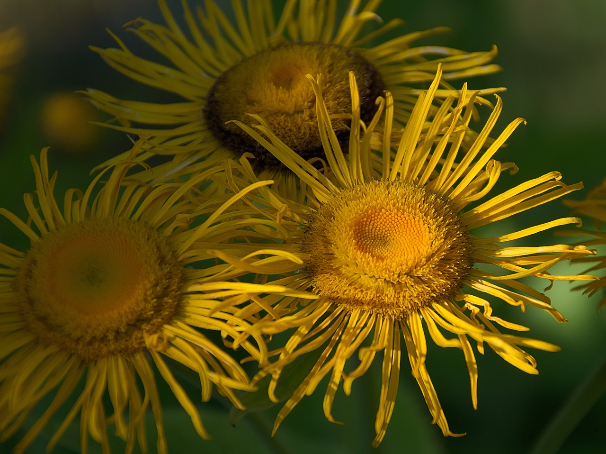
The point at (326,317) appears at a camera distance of 179 mm.
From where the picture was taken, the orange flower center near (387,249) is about 179 mm away.
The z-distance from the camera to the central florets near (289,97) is 195 mm.
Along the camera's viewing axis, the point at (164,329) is 174 mm out.
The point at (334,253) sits 180 mm from the camera.
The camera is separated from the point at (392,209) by 185 mm.
